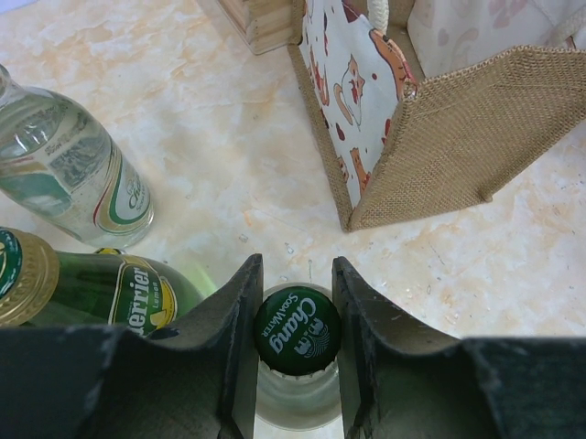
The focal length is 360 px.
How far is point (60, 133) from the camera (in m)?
0.180
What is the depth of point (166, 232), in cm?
29.3
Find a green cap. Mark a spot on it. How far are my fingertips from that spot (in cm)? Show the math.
Where the fingertips would meet: at (299, 266), depth ≈ 14.9 cm
Green cap: at (298, 326), depth ≈ 10.5 cm
Ahead = object depth - fingertip depth = 10.5 - 14.9 = -4.4 cm
Right of the fingertips ≈ -0.1 cm
Down from the fingertips ≈ 1.2 cm
Total distance = √(ahead² + right² + down²) = √((-4.4)² + (-0.1)² + 1.2²) = 4.6 cm
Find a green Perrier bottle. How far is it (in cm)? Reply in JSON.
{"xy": [49, 287], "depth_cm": 10.4}
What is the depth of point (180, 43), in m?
0.373
